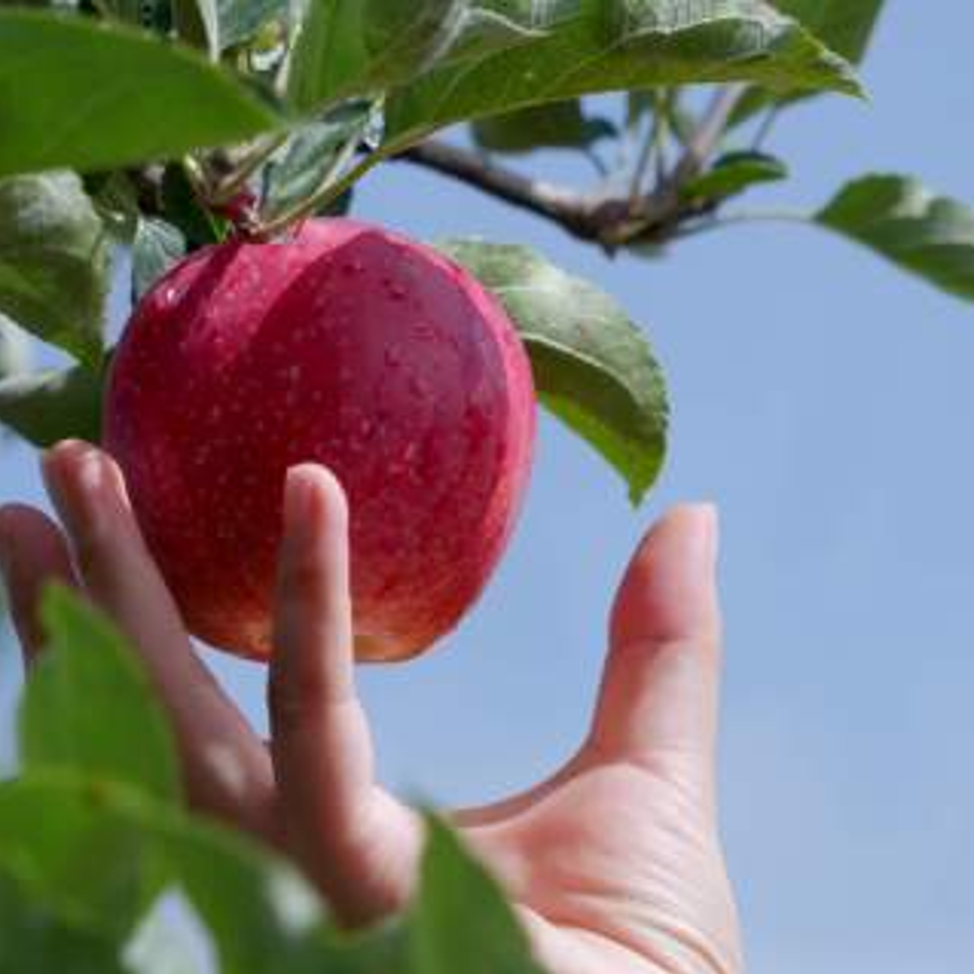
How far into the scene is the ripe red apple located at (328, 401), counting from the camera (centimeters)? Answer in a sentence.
Seen from the camera, the ripe red apple located at (328, 401) lies at a depth of 81.0 cm.
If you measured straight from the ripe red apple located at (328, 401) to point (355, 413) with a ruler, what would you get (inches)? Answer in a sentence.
The ripe red apple located at (328, 401) and point (355, 413) sit about 0.2 in from each other.
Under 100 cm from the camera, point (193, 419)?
yep
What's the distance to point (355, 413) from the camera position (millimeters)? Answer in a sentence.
The estimated depth of point (355, 413) from the camera is 811 mm.
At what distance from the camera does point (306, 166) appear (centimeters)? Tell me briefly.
The z-distance from the camera to point (306, 166) is 83.3 cm.
